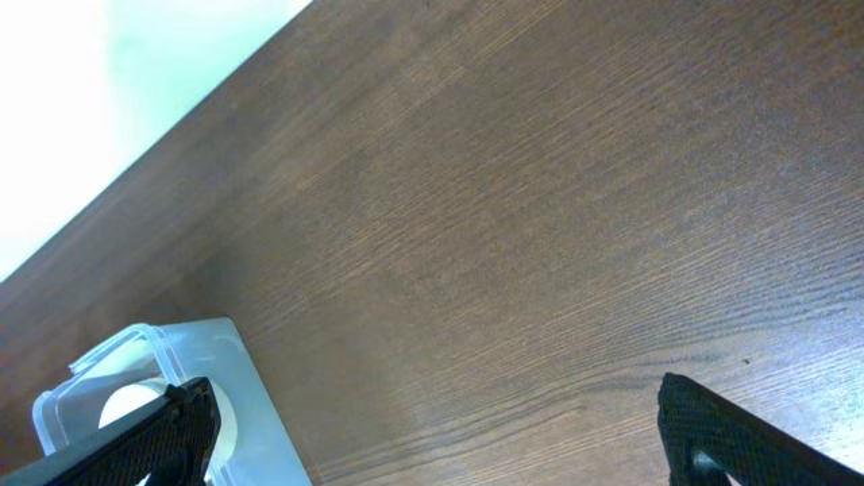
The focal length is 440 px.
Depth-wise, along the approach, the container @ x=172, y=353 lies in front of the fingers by 0.214 m.
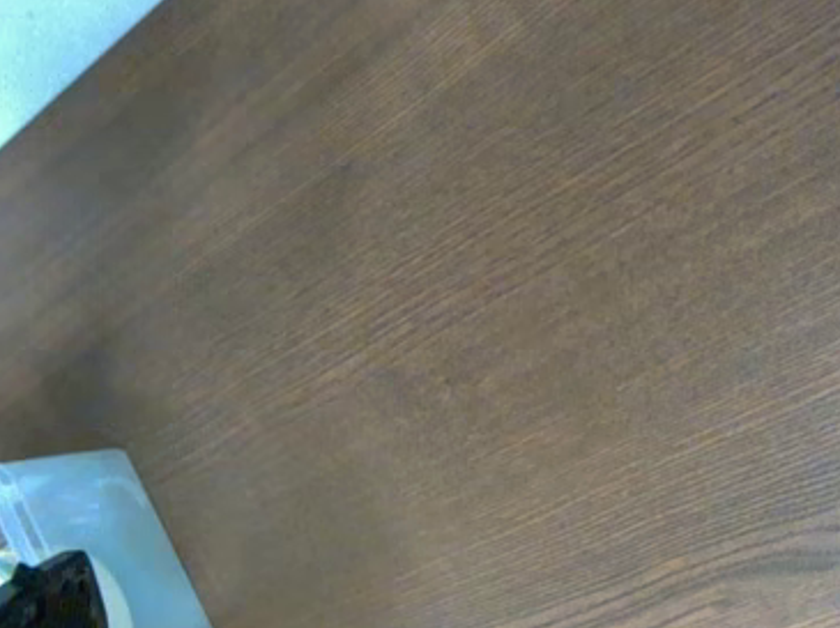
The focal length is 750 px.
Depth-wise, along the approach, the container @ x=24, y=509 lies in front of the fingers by 0.214 m.
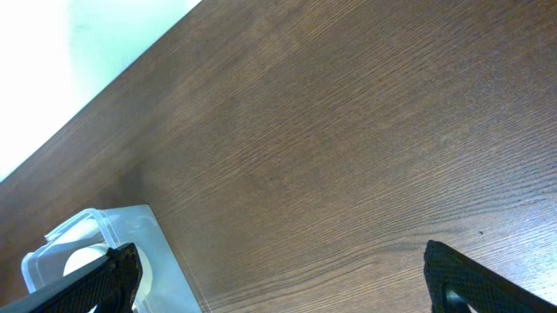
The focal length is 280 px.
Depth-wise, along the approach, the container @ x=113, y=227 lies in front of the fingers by 0.218 m.
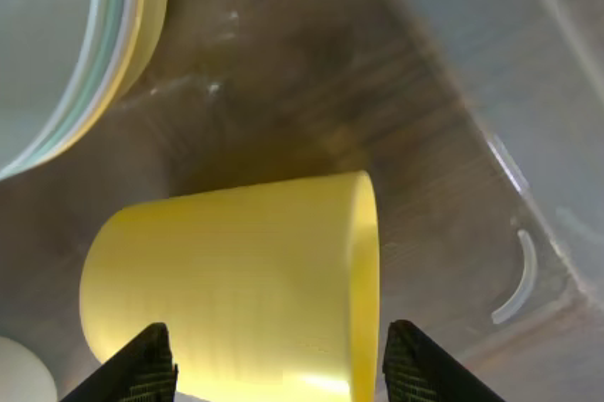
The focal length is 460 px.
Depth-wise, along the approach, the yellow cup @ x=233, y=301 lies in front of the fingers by 0.019 m.
